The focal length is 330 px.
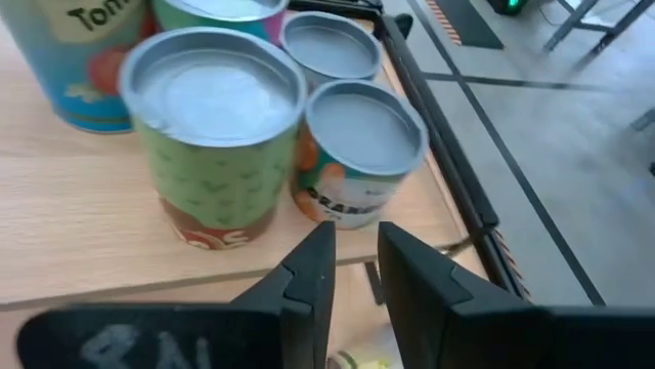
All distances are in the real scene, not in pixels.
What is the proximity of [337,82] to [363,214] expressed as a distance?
0.071 m

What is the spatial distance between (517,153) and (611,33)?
2.082 m

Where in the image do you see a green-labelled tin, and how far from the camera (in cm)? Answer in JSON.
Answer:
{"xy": [213, 154], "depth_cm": 10.8}

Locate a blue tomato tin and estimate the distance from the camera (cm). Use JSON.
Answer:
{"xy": [76, 56], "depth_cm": 15.1}

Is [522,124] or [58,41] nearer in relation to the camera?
[58,41]

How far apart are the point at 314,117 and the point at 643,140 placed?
3.111 metres

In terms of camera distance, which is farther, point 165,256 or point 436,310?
point 165,256

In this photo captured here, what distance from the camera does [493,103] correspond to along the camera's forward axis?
2130mm

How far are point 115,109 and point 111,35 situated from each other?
4.4 centimetres

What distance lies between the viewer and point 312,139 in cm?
15.0

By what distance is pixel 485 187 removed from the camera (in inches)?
66.19

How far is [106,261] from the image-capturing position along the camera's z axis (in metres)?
0.155

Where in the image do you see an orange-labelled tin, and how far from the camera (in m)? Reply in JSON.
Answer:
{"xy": [360, 154], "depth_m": 0.156}

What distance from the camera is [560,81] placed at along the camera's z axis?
8.217 feet

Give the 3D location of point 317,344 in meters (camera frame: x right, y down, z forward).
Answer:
(-0.002, 0.034, 0.070)

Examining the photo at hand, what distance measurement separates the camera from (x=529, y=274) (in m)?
1.451

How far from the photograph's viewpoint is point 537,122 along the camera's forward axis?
212.8 cm

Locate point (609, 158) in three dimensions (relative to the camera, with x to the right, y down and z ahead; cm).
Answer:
(181.8, -16.6, 210.2)

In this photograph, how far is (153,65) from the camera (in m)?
0.121
